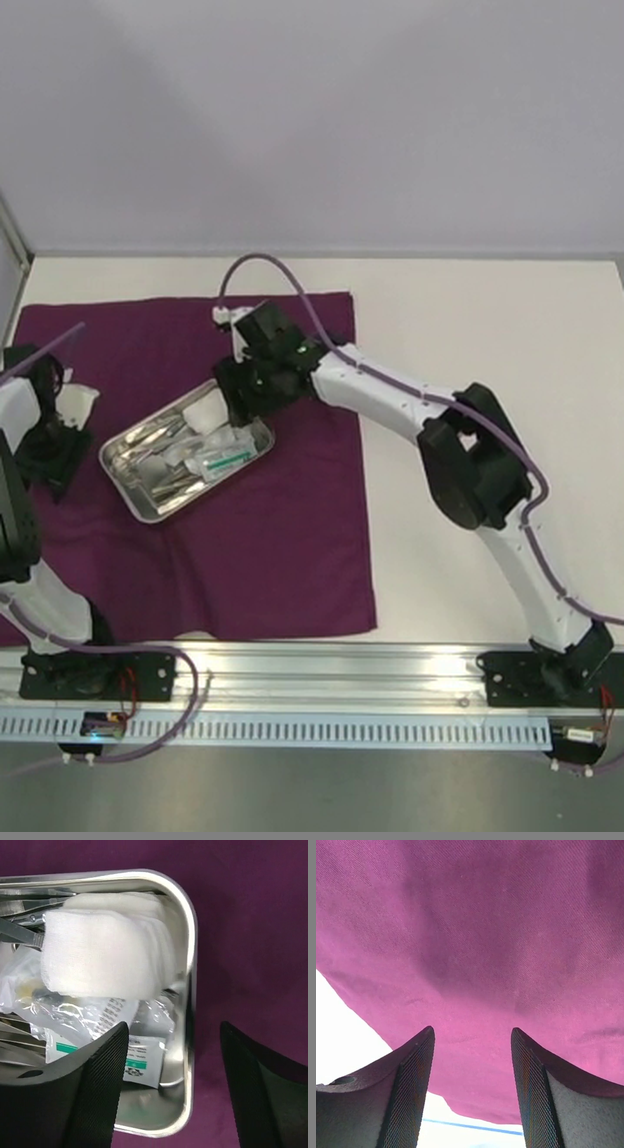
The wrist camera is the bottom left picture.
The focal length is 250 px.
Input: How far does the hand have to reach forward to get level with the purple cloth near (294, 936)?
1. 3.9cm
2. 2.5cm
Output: 1
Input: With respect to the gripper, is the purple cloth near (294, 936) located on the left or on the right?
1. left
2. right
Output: 2
